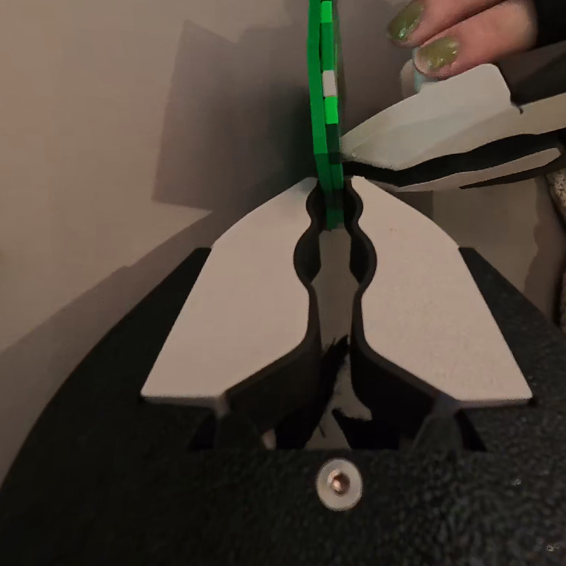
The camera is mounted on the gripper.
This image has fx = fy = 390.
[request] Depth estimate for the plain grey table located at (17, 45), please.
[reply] Around 99 millimetres
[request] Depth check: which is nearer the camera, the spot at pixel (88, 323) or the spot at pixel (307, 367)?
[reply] The spot at pixel (307, 367)
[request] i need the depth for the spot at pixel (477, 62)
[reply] Around 106 millimetres
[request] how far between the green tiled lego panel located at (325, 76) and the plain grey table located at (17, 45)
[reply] Around 77 millimetres
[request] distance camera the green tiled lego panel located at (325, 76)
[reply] Around 95 millimetres
